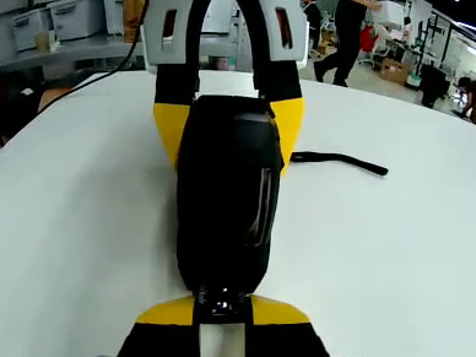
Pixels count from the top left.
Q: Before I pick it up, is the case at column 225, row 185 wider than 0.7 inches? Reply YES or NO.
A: YES
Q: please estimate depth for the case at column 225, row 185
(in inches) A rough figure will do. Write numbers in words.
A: four inches
